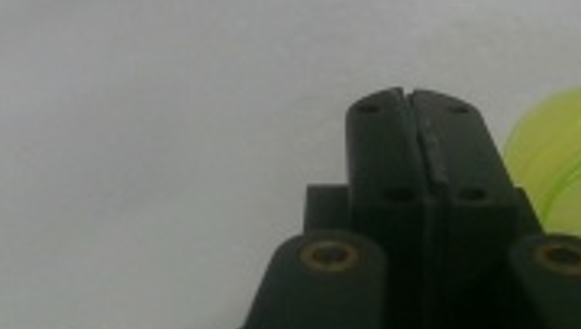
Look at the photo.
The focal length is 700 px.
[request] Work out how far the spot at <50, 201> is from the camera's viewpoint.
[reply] The spot at <50, 201> sits about 16.5 centimeters away.
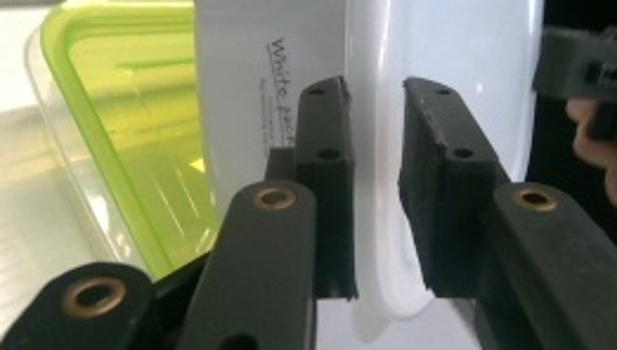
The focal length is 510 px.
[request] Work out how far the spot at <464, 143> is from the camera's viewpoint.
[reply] The spot at <464, 143> sits about 8.5 centimeters away.
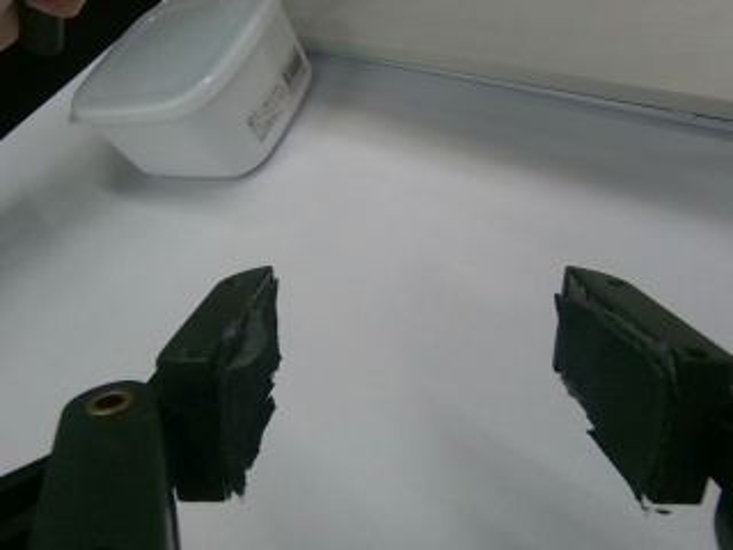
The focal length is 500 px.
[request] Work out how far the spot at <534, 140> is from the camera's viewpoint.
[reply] The spot at <534, 140> sits about 23.5 centimeters away.
